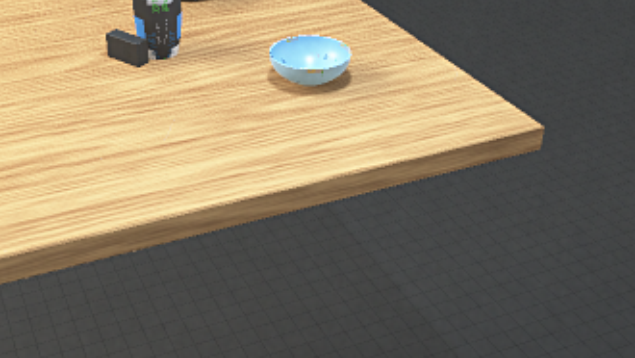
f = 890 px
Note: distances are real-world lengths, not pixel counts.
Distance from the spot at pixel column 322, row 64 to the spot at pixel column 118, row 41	10 inches
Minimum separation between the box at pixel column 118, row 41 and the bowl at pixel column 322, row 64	6 inches
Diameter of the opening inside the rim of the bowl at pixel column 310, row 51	4 inches
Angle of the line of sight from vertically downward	57°
